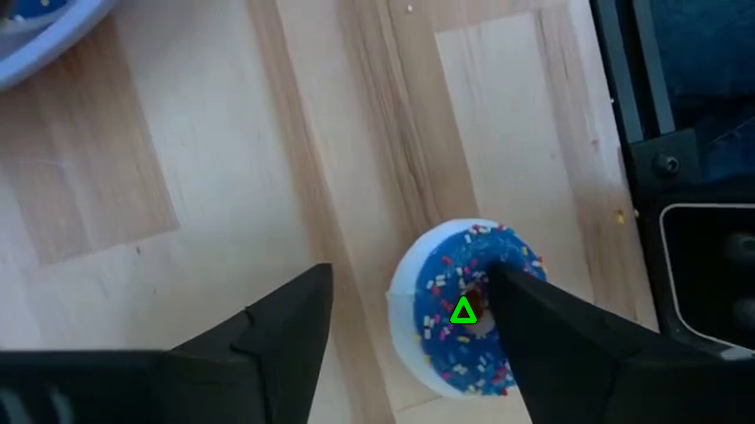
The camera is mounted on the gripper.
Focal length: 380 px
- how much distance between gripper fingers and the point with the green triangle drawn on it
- 16 millimetres
